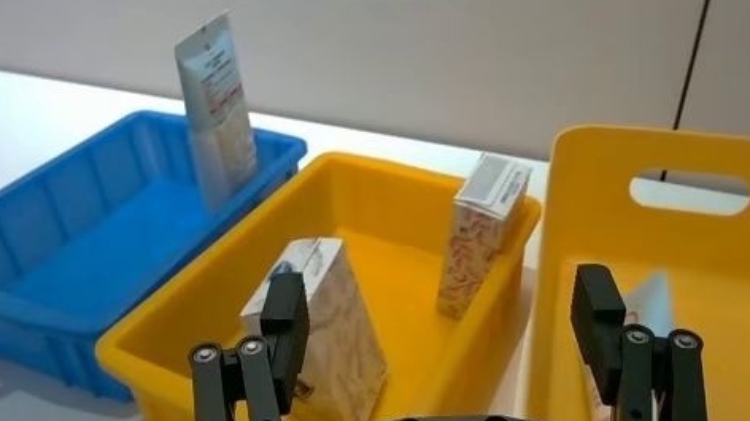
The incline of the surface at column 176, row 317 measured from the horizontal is 88 degrees.
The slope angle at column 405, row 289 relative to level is 1 degree.
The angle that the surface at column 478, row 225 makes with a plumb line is 2 degrees.
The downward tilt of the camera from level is 34 degrees.
